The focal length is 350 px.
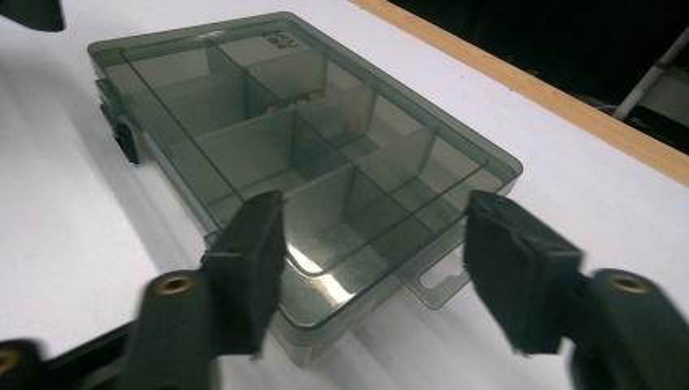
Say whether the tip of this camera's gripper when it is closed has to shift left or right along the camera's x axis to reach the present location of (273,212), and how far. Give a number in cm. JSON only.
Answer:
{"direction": "left", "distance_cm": 2.5}

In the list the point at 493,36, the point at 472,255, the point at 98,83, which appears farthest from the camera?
the point at 493,36

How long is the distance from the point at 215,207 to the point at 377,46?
0.28 m

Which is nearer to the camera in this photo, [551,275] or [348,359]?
[551,275]

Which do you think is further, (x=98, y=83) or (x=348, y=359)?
(x=98, y=83)

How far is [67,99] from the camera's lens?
22.9 centimetres

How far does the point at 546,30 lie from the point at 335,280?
2070mm

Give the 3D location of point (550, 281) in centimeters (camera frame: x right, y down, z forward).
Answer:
(4.1, 1.7, 7.0)

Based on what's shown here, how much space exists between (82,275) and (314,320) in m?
0.12

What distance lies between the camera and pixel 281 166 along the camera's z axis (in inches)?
8.05

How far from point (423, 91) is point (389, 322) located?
0.21m

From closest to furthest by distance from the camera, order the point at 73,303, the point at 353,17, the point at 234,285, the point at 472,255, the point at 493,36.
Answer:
the point at 234,285, the point at 472,255, the point at 73,303, the point at 353,17, the point at 493,36

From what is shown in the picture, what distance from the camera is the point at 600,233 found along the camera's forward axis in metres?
0.21

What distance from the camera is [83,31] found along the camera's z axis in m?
0.29

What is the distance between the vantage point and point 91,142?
20.6 cm

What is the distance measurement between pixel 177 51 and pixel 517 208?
8.61 inches

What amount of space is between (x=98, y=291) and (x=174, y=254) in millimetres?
32

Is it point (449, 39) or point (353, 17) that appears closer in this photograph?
point (353, 17)

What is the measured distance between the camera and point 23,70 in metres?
0.24

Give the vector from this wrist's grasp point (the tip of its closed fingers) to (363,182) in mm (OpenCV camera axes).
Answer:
(0, -12, 47)

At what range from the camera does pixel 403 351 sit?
0.15m

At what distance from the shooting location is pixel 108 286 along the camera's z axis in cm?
15.0

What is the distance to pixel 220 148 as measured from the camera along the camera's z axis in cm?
16.5

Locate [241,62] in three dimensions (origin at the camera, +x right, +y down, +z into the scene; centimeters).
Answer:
(-7.3, -9.5, 25.2)

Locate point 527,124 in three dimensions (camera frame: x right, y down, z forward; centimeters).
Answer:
(14.8, -5.7, 28.4)

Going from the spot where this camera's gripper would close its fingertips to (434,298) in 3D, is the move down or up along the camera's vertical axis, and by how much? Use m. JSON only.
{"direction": "down", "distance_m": 0.031}

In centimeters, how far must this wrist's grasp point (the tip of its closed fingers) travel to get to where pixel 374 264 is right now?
1.9
